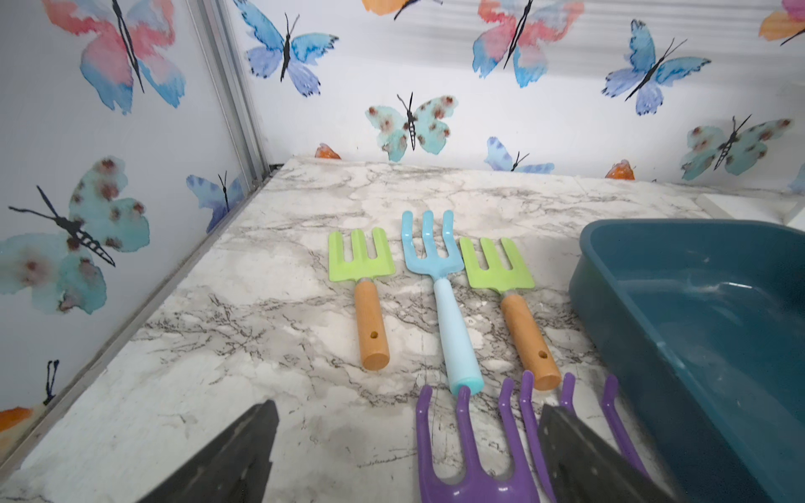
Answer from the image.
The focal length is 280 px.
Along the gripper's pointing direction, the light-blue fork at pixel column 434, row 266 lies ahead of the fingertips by 7.9in.
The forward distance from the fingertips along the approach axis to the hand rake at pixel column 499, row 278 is 7.5in.
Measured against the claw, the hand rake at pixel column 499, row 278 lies right.
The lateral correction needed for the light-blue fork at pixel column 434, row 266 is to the right.
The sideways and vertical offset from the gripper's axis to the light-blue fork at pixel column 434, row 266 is 1.2in right and 2.2in down.
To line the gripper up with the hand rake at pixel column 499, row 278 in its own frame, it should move 3.8in right and 2.6in down.
